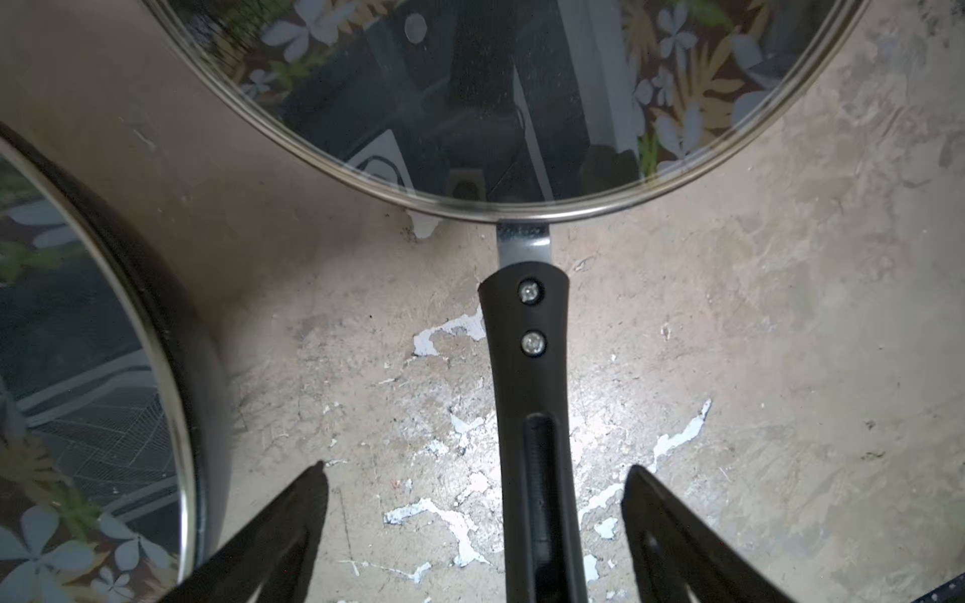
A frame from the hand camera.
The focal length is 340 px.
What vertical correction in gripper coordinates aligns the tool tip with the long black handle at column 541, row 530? Down: 3.4 cm
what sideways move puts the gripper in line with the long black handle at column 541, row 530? Right: 2.2 cm
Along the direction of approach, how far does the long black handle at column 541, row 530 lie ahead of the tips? Approximately 0.9 cm
